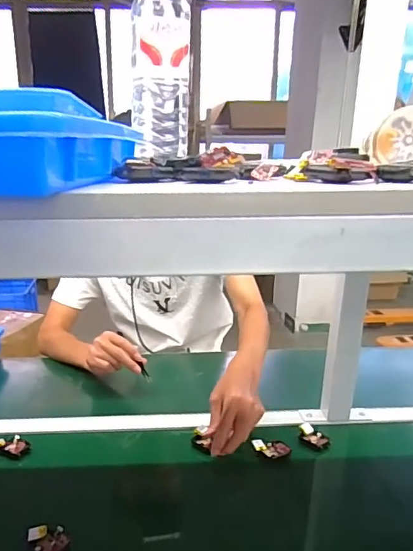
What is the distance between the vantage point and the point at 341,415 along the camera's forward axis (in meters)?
0.822

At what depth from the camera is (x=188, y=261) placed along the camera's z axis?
1.090ft

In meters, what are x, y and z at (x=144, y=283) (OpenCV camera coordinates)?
(-0.147, 0.020, 1.137)

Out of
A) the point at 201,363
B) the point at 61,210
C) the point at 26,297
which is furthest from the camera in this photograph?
the point at 26,297

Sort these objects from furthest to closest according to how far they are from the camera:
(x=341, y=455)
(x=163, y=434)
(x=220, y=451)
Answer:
(x=163, y=434), (x=341, y=455), (x=220, y=451)

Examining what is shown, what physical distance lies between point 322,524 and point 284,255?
29.89 inches

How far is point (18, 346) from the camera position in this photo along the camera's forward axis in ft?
7.853

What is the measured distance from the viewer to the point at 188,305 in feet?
3.768

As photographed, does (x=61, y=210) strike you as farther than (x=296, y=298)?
No

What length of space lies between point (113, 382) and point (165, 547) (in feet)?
1.385

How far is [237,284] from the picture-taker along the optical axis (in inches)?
40.12

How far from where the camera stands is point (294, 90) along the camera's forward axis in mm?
2763

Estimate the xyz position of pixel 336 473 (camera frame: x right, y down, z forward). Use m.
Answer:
(0.235, 0.358, 0.866)

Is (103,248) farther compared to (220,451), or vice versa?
(220,451)

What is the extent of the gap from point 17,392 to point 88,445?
18.2cm

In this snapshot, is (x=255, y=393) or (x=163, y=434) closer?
(x=255, y=393)

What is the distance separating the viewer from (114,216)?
321 millimetres

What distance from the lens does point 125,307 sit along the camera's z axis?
115.7 centimetres

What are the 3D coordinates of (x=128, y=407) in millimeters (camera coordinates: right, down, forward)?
(-156, 263, 936)

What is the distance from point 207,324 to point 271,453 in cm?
50.4

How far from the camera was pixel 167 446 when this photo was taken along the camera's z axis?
0.996 metres

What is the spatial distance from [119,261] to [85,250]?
0.079 feet

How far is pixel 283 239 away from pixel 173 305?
0.828 m
